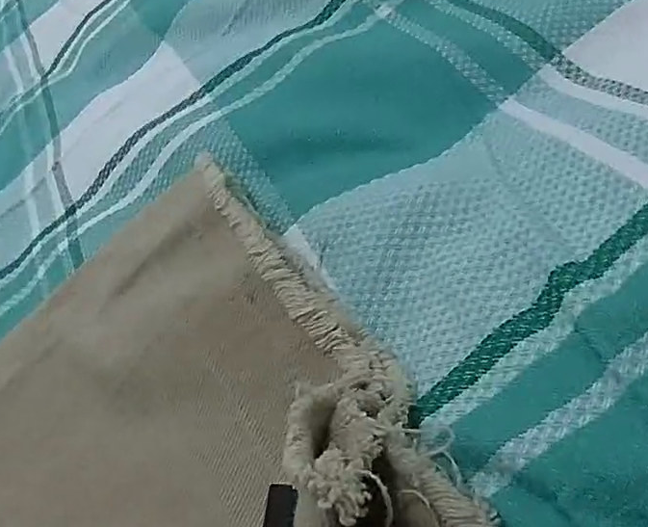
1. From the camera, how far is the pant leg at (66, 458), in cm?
15.4
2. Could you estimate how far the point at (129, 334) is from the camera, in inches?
6.3
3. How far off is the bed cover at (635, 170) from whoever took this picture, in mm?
115
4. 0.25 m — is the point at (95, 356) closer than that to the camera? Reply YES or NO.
YES
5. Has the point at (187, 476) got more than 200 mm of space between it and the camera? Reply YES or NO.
NO
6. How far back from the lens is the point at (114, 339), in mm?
162
